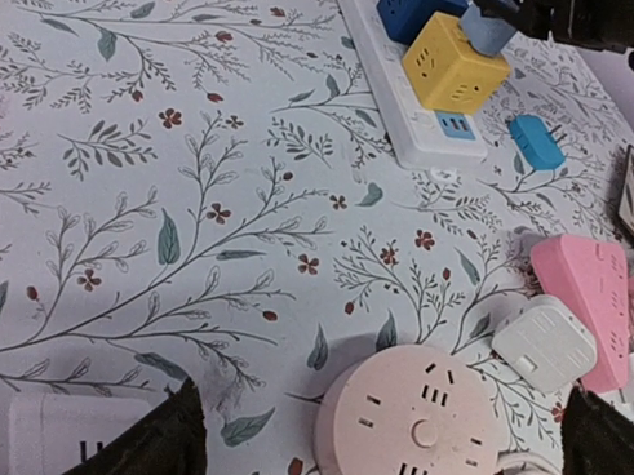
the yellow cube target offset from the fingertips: Right: 51 millimeters, up: 32 millimeters, forward: 272 millimeters.
